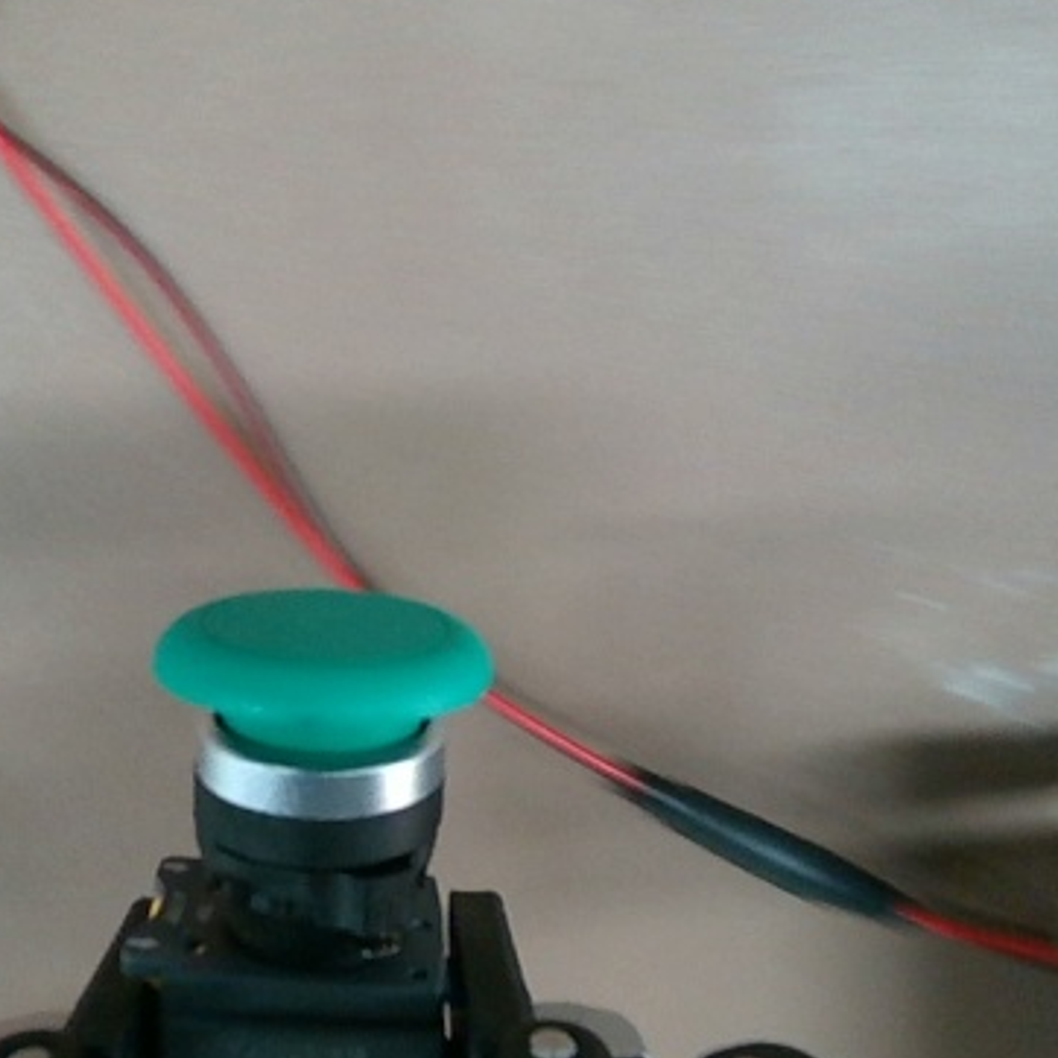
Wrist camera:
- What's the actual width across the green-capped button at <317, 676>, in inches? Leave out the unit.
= 1.4
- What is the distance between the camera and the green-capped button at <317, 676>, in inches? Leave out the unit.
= 4.8
